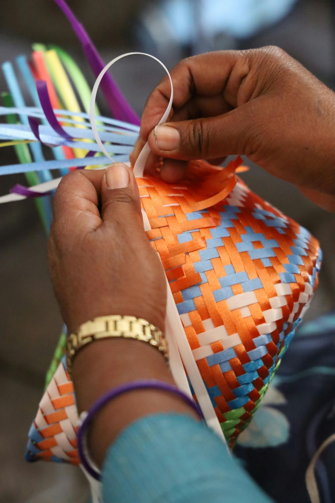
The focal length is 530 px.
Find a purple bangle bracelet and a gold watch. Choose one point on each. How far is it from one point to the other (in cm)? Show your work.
Purple bangle bracelet: at (114, 395), depth ~ 26.1 cm
Gold watch: at (111, 331), depth ~ 28.0 cm
Offset across the image ~ 2.8 cm
Depth offset = 28.0 - 26.1 = 1.9 cm
Straight-line distance = sqrt(offset across the image**2 + depth offset**2) = sqrt(2.8**2 + 1.9**2) = 3.4 cm
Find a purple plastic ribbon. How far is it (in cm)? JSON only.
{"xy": [47, 111], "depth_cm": 38.6}
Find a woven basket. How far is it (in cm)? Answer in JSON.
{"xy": [214, 299], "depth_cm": 33.8}
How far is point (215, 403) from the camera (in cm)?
34.4
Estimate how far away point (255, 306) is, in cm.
34.4
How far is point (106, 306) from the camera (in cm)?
28.9
